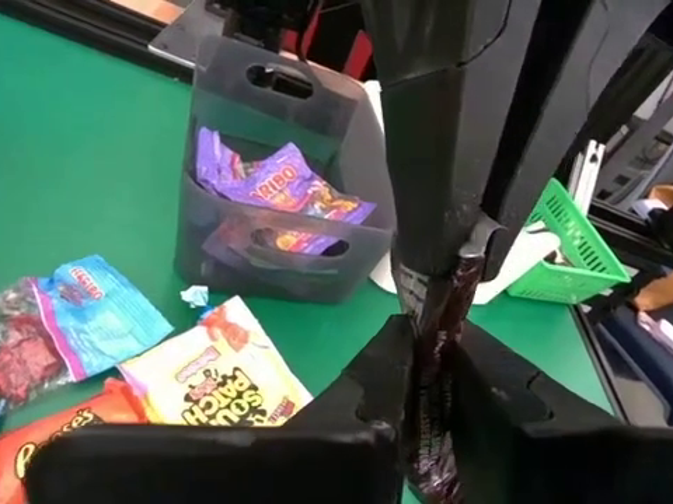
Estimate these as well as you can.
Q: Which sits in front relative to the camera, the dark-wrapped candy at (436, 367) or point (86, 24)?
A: dark-wrapped candy at (436, 367)
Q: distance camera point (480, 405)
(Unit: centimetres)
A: 6.8
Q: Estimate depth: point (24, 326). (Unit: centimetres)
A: 22.2
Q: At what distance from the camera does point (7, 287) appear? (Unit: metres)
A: 0.245
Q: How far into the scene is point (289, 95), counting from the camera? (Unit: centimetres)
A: 39.8
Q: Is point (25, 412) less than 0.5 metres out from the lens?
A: Yes
